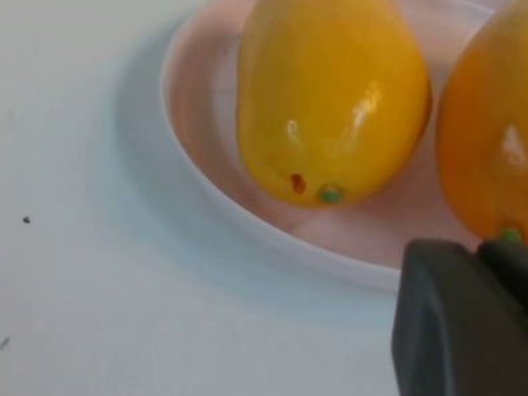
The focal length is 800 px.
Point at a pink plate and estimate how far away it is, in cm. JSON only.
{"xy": [356, 244], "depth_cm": 26.9}
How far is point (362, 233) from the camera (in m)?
0.273
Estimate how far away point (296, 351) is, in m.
0.243
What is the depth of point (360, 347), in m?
0.243
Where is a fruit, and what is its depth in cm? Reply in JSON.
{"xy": [333, 78], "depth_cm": 24.5}
